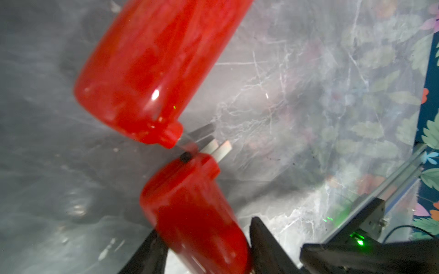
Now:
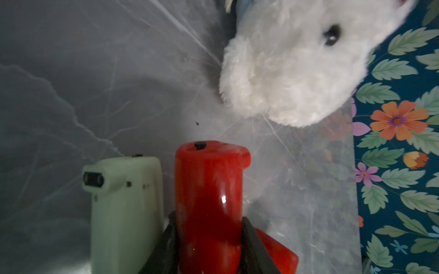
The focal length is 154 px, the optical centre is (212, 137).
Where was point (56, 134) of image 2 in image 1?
out of view
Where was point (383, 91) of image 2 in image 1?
out of view
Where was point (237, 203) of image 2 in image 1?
moved
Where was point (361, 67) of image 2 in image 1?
out of view
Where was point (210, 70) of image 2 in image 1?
out of view
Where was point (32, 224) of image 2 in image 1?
out of view
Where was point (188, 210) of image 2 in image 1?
moved
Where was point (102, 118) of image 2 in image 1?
out of view
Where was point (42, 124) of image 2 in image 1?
out of view
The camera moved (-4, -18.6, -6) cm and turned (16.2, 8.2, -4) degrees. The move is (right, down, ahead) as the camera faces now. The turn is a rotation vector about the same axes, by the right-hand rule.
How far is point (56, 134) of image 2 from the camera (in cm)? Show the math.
Same point in image 1: out of view, so can't triangulate
Depth ≈ 8.6 cm
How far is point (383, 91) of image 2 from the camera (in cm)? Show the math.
Same point in image 1: out of view, so can't triangulate
Depth ≈ 37.5 cm
